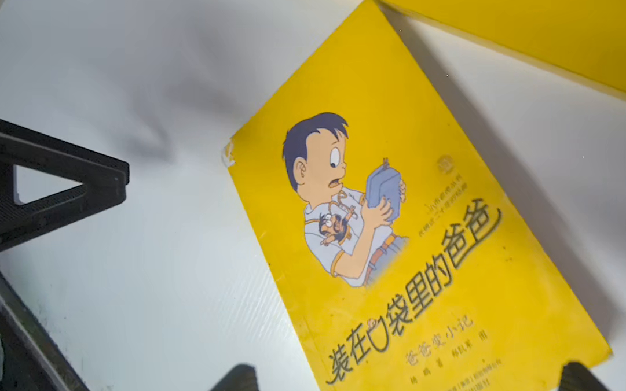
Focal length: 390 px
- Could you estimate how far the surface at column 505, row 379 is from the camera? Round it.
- Roughly 17 cm.
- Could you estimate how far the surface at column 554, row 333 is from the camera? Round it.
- Roughly 16 cm.
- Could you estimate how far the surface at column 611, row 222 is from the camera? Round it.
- Roughly 15 cm.
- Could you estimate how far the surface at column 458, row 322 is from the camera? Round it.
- Roughly 19 cm.
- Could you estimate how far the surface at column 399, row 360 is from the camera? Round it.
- Roughly 20 cm.
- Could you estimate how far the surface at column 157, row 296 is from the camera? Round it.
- Roughly 33 cm.
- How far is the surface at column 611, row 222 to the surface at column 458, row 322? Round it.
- Roughly 8 cm.
